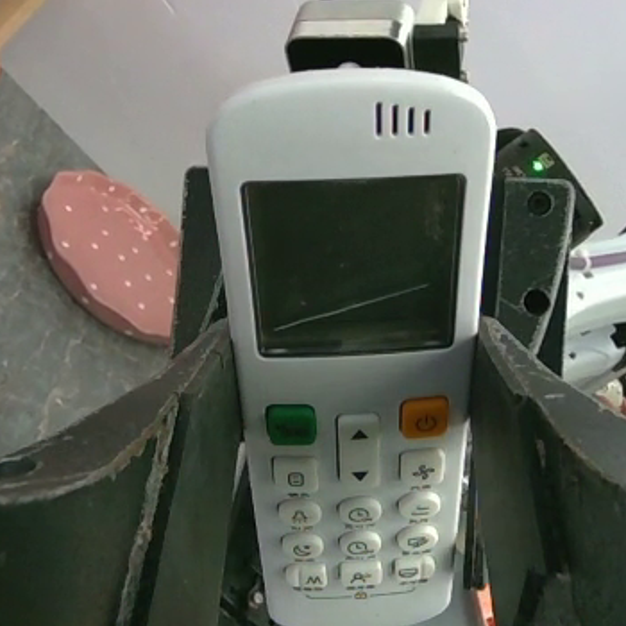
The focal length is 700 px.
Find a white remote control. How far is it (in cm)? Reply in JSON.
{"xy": [349, 176], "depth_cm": 11.4}
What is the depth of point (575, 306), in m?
0.43
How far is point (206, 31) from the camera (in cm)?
74.4
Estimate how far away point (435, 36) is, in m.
0.24
